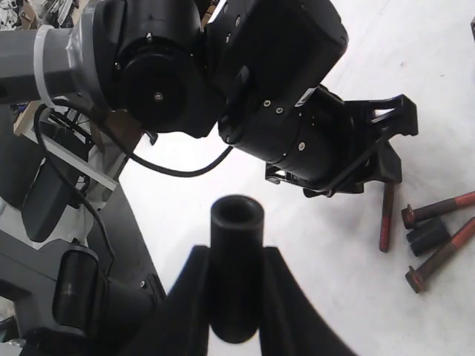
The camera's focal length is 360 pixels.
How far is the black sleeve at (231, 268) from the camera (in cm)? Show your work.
Physical span: about 1.6 cm
Endpoints: (208, 268), (263, 269)
Apparent span = sqrt((263 - 208)^2 + (269 - 268)^2) = 55 px
Distance from the camera = focal length * physical span / apparent span = 360 * 1.6 / 55 = 10.5 cm
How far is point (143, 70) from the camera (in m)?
0.20
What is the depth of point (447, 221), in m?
0.29
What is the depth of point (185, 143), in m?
0.63
